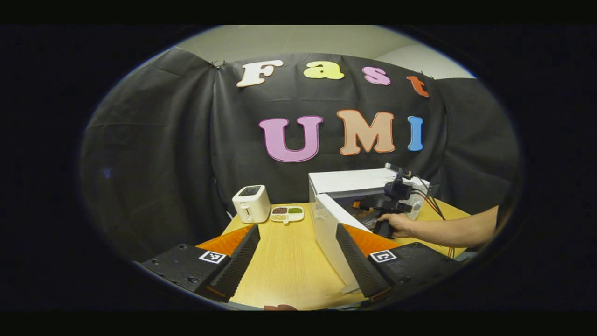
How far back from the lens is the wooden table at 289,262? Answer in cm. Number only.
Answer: 38
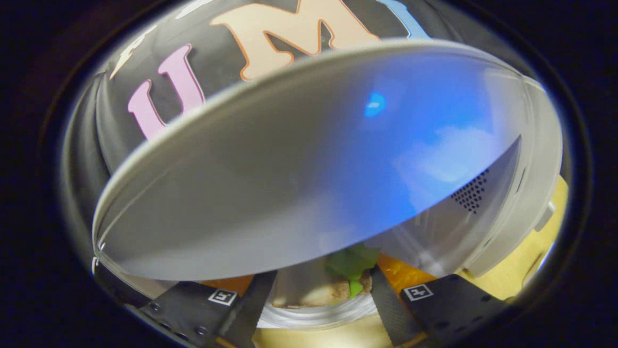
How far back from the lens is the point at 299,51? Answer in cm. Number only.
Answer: 29
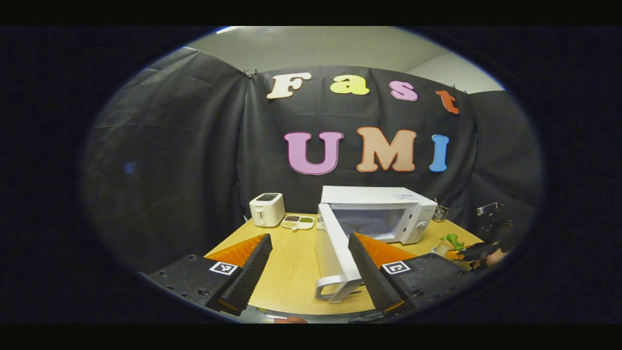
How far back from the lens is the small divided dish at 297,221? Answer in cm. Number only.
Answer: 78
